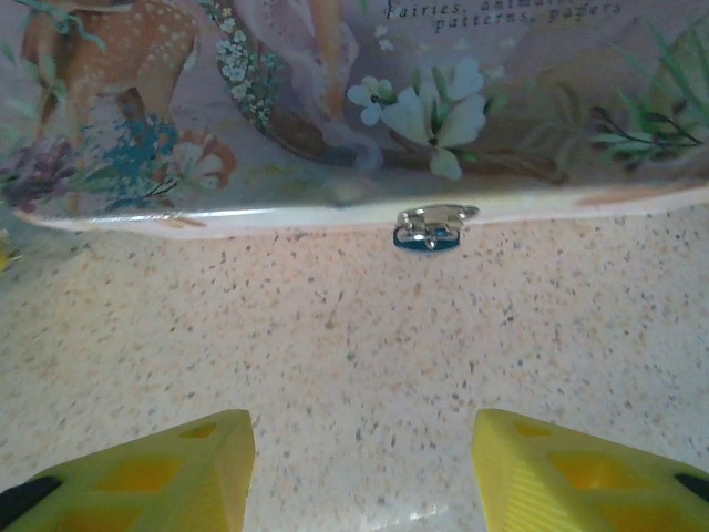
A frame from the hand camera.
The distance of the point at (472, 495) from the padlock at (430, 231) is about 13cm.
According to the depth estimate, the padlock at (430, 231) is 14cm from the camera.
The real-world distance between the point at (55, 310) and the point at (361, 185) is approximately 18cm.
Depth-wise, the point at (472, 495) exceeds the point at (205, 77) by 8cm.
